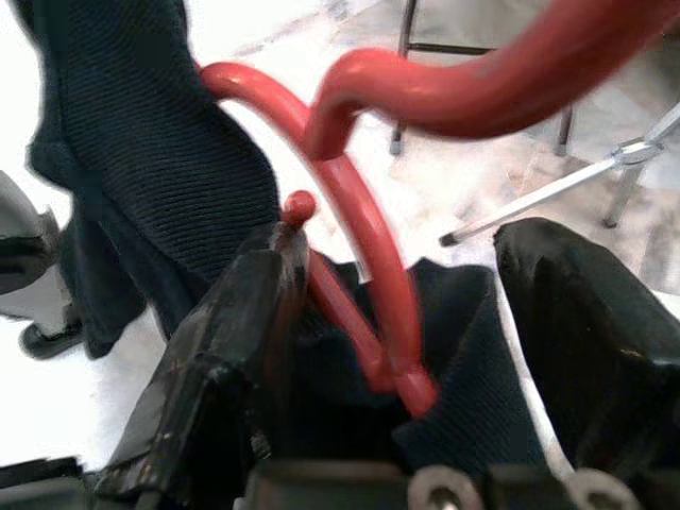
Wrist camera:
Q: need distance the surface at (677,235) to the surface at (445,80)
Give it in centimeters.
A: The distance is about 138.2 centimeters.
Q: If I'm looking through this camera, how far away is the surface at (445,80)? Give it in centimeters.
A: That's 6.1 centimeters.
Q: Check whether the distance from the camera to the surface at (672,275) exceeds 50 centimeters. Write 1 for yes and 0 for no.
A: 1
Q: the surface at (551,320) vs the surface at (677,235), which is further away
A: Farther: the surface at (677,235)
Q: Is the surface at (86,388) nearer the camera than the surface at (105,131) is? Write 1 for yes and 0 for no.
A: 0
Q: please estimate depth for the surface at (435,205)
Give it in centimeters.
A: Its depth is about 96.5 centimeters.
